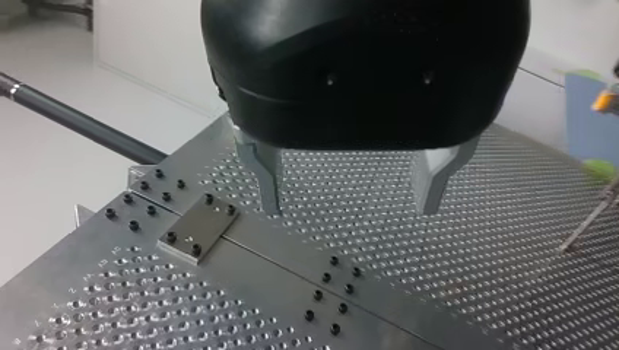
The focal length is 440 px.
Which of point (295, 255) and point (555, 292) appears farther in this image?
point (555, 292)

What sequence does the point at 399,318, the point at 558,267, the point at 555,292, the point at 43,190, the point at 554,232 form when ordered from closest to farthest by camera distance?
the point at 399,318 < the point at 555,292 < the point at 558,267 < the point at 554,232 < the point at 43,190

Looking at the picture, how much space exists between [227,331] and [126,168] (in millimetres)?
1363

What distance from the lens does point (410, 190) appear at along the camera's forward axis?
72.2 cm

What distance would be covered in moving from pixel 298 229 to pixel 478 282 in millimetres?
250

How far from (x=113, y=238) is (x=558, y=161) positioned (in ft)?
3.091

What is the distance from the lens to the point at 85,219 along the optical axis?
1.626 feet

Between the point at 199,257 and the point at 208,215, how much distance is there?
66 mm

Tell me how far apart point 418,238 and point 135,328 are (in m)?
0.386

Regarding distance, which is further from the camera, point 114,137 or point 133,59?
point 133,59

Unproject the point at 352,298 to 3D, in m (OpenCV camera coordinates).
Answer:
(0.043, 0.124, 0.501)

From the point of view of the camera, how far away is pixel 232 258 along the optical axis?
1.610 ft

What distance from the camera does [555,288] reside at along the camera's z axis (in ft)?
2.089

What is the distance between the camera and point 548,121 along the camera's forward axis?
4.766 ft

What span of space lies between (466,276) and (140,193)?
42.7 cm

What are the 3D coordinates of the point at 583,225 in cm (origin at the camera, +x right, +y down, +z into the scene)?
(42.4, 5.8, 70.4)

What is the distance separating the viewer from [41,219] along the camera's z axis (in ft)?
4.459

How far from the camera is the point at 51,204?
141.0 centimetres

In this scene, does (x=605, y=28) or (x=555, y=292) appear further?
(x=605, y=28)

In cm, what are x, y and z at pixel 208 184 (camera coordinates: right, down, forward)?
(-13.7, -0.6, 57.2)

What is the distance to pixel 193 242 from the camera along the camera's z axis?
0.484 metres

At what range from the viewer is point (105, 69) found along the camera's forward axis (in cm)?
198.3

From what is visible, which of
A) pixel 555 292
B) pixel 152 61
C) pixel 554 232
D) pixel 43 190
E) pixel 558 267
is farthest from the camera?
pixel 152 61
